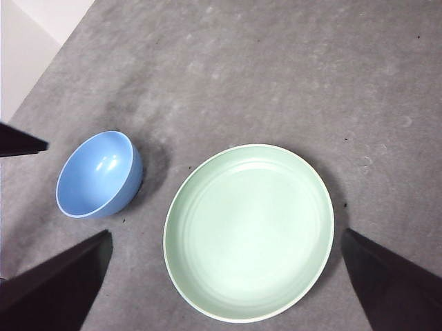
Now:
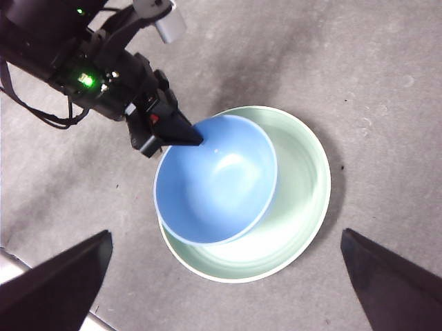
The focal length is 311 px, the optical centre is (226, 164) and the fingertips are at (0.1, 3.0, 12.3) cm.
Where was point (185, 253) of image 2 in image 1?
[190, 290]
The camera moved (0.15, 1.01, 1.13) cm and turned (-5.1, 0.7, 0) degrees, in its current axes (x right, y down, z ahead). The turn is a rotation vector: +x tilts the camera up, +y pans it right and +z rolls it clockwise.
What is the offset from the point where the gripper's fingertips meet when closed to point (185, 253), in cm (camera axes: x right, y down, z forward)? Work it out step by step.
Match in image 1: (190, 290)
Lens distortion: small
With the camera's turn undone = (190, 290) rotated by (5.1, -0.7, 0) degrees = (187, 259)
Parallax in y = 259 - 253 = 6 px, too small to triangulate
Depth by eye ≈ 34.4 cm
Right of the camera = (x - centre x) × depth / focal length = (185 - 226) × 34.4 / 311 = -4.5 cm
Down from the camera = (y - centre y) × depth / focal length = (253 - 164) × 34.4 / 311 = 9.8 cm
Offset = (right, down, depth) - fingertips = (-4.5, 9.8, 34.4) - (0.1, 3.0, 12.3) = (-4.6, 6.8, 22.1) cm
Between the fingers? no
